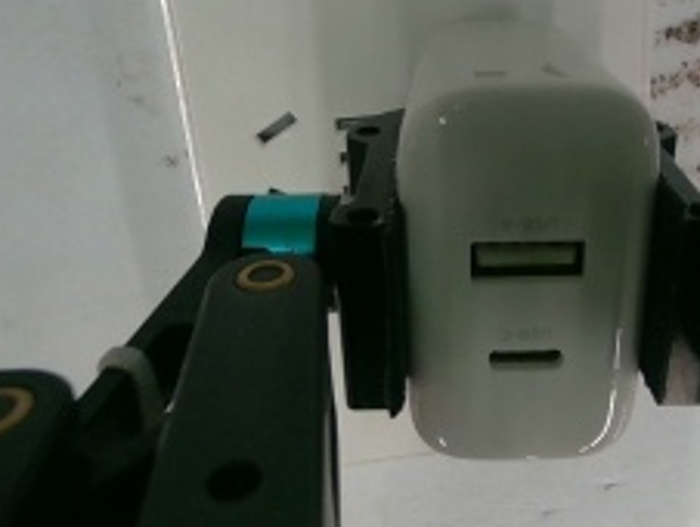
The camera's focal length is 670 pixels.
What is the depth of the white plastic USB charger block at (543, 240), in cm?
8.6
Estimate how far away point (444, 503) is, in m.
0.186
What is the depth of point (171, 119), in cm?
14.5
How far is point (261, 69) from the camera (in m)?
0.117
